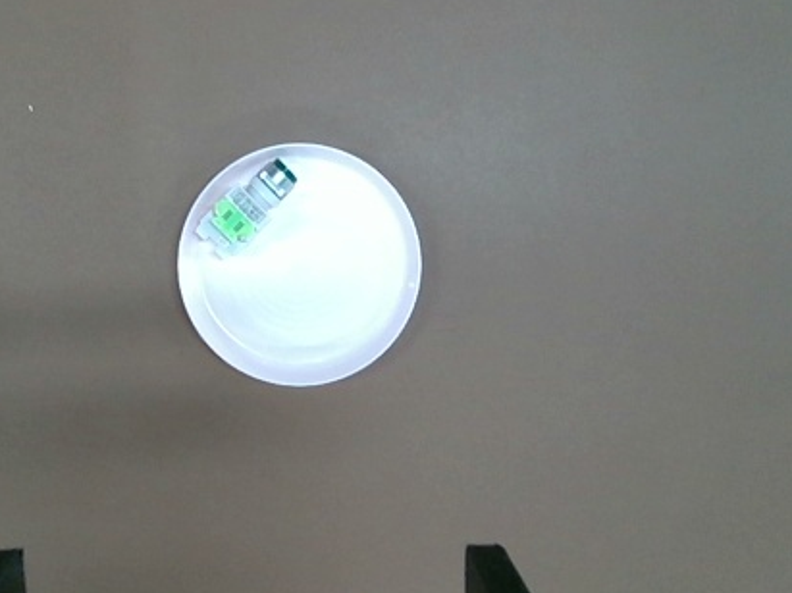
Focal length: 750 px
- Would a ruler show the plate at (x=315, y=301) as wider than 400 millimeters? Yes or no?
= No.
